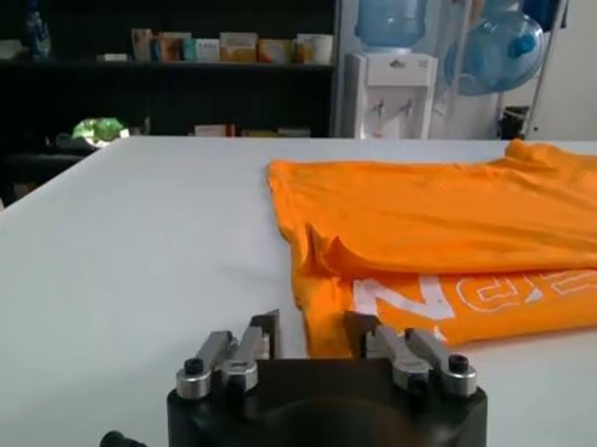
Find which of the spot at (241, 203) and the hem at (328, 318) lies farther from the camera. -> spot at (241, 203)
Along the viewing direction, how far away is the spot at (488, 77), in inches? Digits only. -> 58.8
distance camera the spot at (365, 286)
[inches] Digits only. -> 10.9
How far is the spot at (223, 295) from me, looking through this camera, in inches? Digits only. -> 10.5
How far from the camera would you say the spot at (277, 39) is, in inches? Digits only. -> 66.4
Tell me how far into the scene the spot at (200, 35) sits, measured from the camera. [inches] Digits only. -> 67.2
